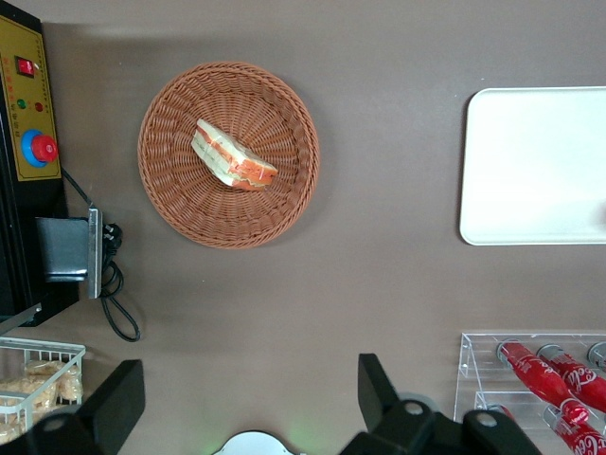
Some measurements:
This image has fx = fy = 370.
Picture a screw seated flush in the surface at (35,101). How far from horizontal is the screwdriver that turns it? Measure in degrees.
4
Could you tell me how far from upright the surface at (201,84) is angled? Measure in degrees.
33
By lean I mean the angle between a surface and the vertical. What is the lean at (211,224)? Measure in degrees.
48
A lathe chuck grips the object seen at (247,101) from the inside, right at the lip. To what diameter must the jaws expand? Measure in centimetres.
27.0
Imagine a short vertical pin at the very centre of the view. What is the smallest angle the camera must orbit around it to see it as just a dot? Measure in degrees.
11
